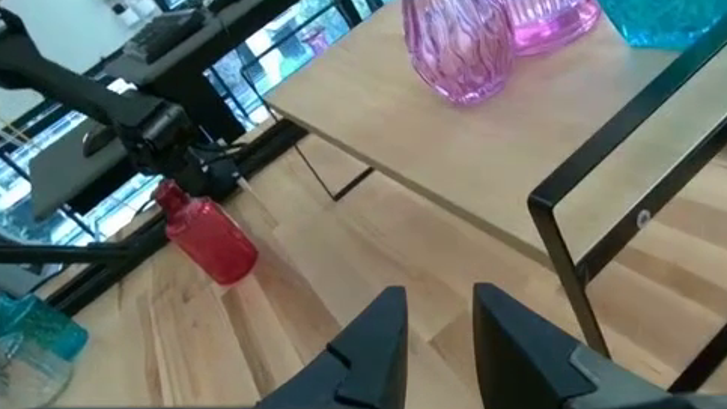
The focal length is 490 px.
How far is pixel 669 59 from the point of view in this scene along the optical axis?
8.83 inches

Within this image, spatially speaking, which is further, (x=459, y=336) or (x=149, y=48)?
(x=149, y=48)

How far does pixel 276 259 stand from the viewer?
0.554 m

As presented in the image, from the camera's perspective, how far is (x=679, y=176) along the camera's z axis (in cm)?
17.8

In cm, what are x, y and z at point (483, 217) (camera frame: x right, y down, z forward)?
(5.3, 0.6, 21.2)

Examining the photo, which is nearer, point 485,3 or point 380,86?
point 485,3

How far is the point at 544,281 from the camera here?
1.145ft

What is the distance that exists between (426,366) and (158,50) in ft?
3.211

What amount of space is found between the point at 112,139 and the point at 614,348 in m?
1.101

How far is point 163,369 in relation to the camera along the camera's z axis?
508 millimetres

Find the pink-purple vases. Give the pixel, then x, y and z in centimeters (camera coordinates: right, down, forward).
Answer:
(482, 11), at (6.3, -10.1, 25.5)

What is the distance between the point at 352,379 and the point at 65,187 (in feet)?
3.771

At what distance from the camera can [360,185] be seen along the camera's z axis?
1.892ft

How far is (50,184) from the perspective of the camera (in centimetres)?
109.7

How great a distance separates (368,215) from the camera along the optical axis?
1.722 feet

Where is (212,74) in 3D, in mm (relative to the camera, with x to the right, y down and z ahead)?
(-326, -283, 1094)

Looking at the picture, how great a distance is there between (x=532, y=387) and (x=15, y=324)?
2.173ft

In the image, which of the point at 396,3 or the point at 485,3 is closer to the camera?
the point at 485,3
